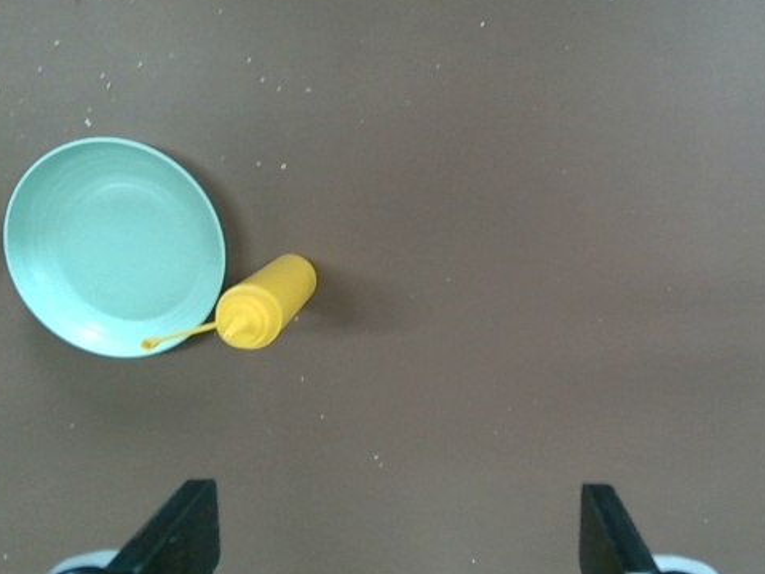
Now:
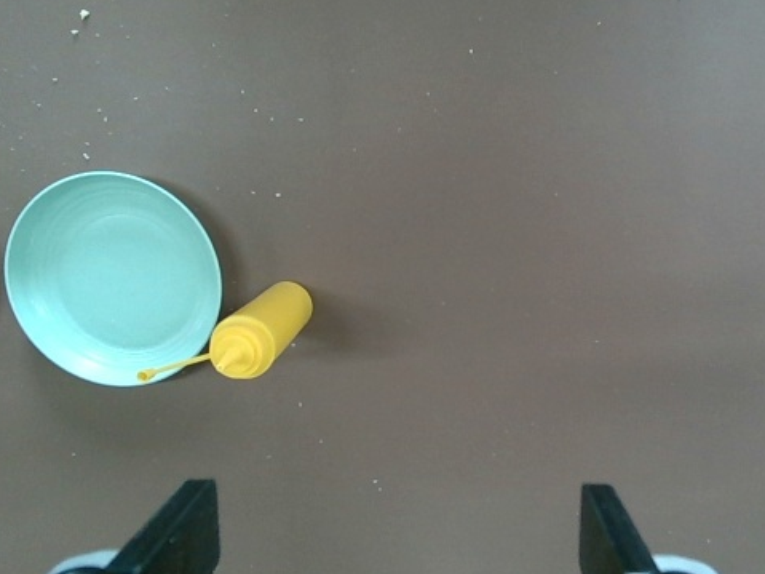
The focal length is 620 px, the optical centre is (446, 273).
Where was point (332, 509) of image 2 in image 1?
[333, 484]
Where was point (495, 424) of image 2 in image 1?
[498, 402]
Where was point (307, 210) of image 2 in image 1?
[313, 182]
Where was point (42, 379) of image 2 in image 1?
[40, 349]
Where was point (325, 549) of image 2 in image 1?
[324, 524]
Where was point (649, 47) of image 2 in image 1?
[662, 23]
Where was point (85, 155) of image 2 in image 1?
[87, 122]
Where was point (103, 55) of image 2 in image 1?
[106, 19]
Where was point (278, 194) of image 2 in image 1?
[284, 165]
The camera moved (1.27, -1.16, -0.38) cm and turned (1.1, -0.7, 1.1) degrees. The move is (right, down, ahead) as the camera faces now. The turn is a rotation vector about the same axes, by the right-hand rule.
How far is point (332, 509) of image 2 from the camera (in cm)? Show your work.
Same point in image 1: (333, 484)
Lens distortion: small
With the camera's turn undone = (333, 484) rotated by (-1.1, 0.7, -1.1) degrees = (344, 499)
Parallax in x = 344 − 332 = 12 px
Pixels from centre = 344 − 446 = -102 px
Depth = (focal length × move right − pixels from centre × move ahead) / parallax = (620 × 1.27 − (-102) × (-0.38)) / 12 = (787.4 − 38.76) / 12 = 748.64 / 12 = 62.4 cm
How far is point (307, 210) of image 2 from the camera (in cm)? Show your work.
Same point in image 1: (313, 182)
Lens distortion: small
With the camera's turn undone = (313, 182) rotated by (-1.1, 0.7, -1.1) degrees = (320, 197)
Parallax in x = 320 − 307 = 13 px
Pixels from centre = 320 − 446 = -126 px
Depth = (focal length × move right − pixels from centre × move ahead) / parallax = (620 × 1.27 − (-126) × (-0.38)) / 13 = (787.4 − 47.88) / 13 = 739.52 / 13 = 56.9 cm
